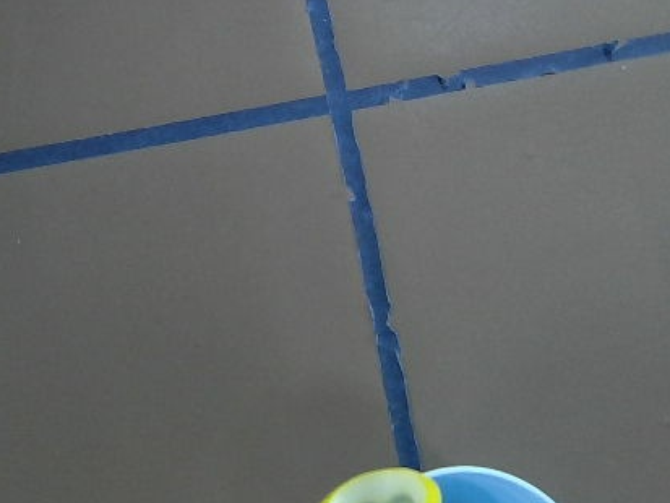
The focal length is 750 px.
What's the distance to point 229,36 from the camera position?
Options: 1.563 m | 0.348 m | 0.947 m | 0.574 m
0.348 m
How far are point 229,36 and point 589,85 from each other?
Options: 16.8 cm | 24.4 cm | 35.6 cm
16.8 cm
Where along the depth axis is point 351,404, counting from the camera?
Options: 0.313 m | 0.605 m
0.313 m
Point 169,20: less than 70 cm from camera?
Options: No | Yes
Yes
